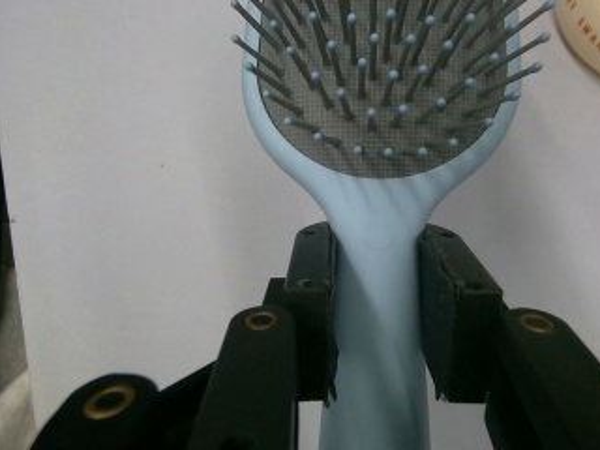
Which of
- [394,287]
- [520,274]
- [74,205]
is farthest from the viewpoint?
[74,205]

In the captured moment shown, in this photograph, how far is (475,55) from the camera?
0.088 meters

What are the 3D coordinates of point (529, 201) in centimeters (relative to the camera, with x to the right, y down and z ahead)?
(10.2, -1.0, 17.2)

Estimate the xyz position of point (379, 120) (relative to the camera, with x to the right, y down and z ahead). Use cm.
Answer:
(1.8, -2.4, 9.2)

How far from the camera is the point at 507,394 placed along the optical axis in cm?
6.3

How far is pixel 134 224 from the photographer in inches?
7.48

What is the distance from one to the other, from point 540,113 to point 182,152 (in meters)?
0.170

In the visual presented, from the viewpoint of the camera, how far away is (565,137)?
179 millimetres

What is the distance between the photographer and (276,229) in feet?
0.597

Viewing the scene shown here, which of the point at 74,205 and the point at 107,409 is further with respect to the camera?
the point at 74,205

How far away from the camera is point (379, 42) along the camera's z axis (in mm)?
89

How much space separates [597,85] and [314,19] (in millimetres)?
174

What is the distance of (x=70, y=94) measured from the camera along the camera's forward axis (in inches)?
8.36

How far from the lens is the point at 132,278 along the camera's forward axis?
18.3 cm

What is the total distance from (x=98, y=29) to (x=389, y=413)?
23.5cm

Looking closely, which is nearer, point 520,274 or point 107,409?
point 107,409

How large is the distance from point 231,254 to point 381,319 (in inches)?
4.19

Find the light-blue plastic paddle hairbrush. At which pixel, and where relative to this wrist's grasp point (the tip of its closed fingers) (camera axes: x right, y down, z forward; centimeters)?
(377, 282), offset (-0.1, 0.6, -2.3)
